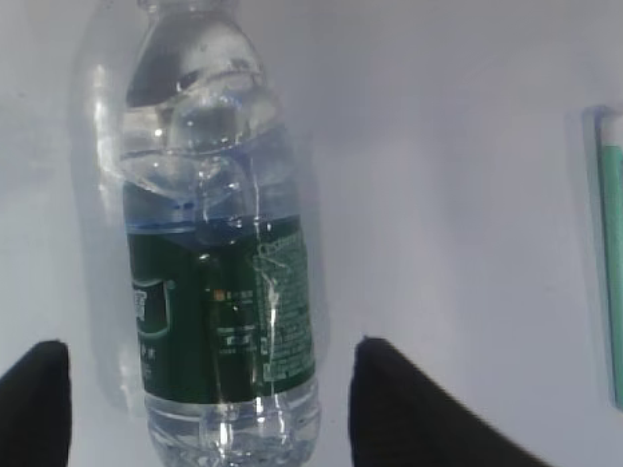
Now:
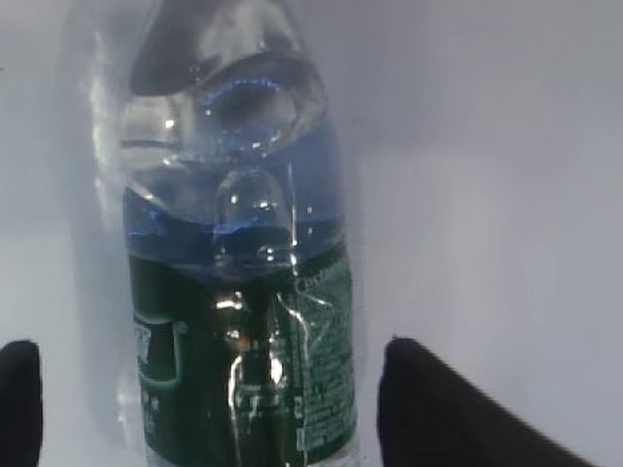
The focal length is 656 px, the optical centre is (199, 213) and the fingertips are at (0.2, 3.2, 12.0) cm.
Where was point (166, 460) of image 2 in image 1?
[160, 398]
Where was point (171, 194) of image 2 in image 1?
[161, 179]
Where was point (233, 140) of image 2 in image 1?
[207, 135]
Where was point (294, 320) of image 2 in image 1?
[259, 276]
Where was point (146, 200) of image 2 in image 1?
[141, 186]
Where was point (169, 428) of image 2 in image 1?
[162, 370]
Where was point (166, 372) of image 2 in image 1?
[159, 324]
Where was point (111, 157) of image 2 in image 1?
[112, 163]
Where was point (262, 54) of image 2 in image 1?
[230, 73]
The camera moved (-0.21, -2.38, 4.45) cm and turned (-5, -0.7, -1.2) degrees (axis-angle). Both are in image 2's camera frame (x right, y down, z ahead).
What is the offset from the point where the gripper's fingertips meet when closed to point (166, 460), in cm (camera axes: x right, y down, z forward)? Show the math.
Same point in image 1: (160, 398)
Lens distortion: small
Corrected for the turn = (160, 398) rotated by (5, 0.7, 1.2) degrees = (166, 337)
Disparity in y = 337 - 460 = -123 px
Pixels from centre = 337 - 213 = 124 px
Depth = (focal length * move down - pixels from centre * move ahead) / disparity = (656 * (-2.38) - 124 * 4.45) / (-123) = (-1561.28 - 551.8) / (-123) = -2113.08 / (-123) = 17.2 cm
Right of the camera = (x - centre x) * depth / focal length = (166 - 199) * 17.2 / 656 = -0.9 cm
Down from the camera = (y - centre y) * depth / focal length = (460 - 213) * 17.2 / 656 = 6.5 cm
From the fingertips = (right, down, depth) - fingertips = (-0.9, 6.5, 17.2) - (0.2, 3.2, 12.0) = (-1.1, 3.3, 5.2) cm
Between the fingers? no
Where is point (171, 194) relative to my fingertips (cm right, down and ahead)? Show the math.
Same point in image 1: (161, 179)
Lens distortion: small
Corrected for the turn = (161, 179) rotated by (5, 0.7, 1.2) degrees = (170, 121)
Disparity in y = 121 - 194 = -73 px
Pixels from centre = 121 - 213 = -92 px
Depth = (focal length * move down - pixels from centre * move ahead) / disparity = (656 * (-2.38) - (-92) * 4.45) / (-73) = (-1561.28 - (-409.4)) / (-73) = -1151.88 / (-73) = 15.8 cm
Right of the camera = (x - centre x) * depth / focal length = (171 - 199) * 15.8 / 656 = -0.7 cm
Down from the camera = (y - centre y) * depth / focal length = (194 - 213) * 15.8 / 656 = -0.5 cm
From the fingertips = (right, down, depth) - fingertips = (-0.7, -0.5, 15.8) - (0.2, 3.2, 12.0) = (-0.9, -3.7, 3.8) cm
Between the fingers? no
